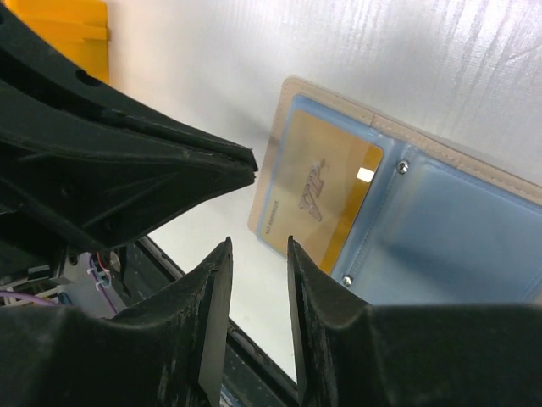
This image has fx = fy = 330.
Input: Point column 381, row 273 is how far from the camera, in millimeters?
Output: Roughly 170 millimeters.
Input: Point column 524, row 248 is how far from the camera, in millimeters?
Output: Roughly 124 millimeters.
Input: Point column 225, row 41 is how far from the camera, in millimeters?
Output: Roughly 212 millimeters.
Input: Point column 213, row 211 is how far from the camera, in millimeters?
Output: Roughly 268 millimeters.
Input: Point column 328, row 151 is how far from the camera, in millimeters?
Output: Roughly 173 millimeters.
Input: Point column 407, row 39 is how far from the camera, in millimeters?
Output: Roughly 137 millimeters.
